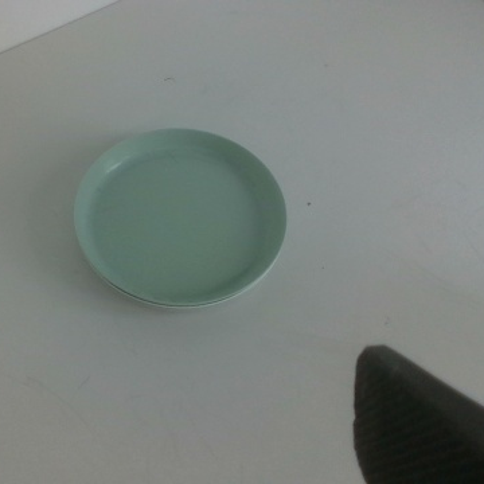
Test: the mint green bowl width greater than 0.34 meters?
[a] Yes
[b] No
b
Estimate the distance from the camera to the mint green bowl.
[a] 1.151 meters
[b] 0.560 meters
b
